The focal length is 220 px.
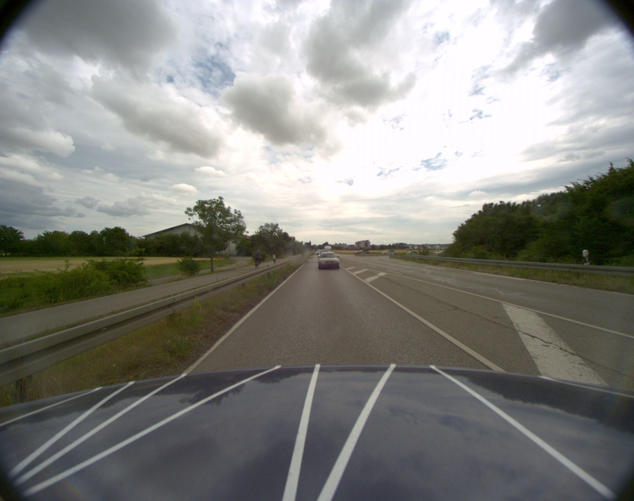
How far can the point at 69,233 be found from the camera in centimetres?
6437

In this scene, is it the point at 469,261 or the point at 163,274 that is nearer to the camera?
the point at 469,261

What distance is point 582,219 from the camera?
1291 centimetres

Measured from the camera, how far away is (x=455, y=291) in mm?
8229

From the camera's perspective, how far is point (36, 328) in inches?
210

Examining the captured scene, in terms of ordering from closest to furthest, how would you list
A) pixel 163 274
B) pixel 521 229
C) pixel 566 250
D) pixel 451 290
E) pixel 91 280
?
pixel 451 290
pixel 91 280
pixel 566 250
pixel 163 274
pixel 521 229

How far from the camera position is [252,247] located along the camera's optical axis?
231ft

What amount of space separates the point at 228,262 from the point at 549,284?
41.6 m

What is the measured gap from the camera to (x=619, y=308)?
5686 millimetres

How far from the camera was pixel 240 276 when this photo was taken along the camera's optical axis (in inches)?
623

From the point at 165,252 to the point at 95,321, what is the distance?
199 feet

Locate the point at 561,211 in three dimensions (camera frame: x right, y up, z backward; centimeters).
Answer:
(1600, 269, -1465)

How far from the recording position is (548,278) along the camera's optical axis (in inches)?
367

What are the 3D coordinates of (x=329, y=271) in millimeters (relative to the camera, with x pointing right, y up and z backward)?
(845, -1437, -17190)

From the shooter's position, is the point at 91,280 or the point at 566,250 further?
the point at 566,250

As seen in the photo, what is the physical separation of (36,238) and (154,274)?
6721 cm

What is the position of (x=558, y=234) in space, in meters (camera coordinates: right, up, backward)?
(15.70, 1.19, -14.56)

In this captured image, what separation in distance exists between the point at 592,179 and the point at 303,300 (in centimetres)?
2201

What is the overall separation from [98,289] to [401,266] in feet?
67.1

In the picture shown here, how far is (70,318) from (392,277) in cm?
1299

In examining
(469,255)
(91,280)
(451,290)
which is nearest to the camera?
(451,290)

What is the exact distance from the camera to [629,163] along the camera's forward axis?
14.4m

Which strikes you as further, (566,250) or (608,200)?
(566,250)
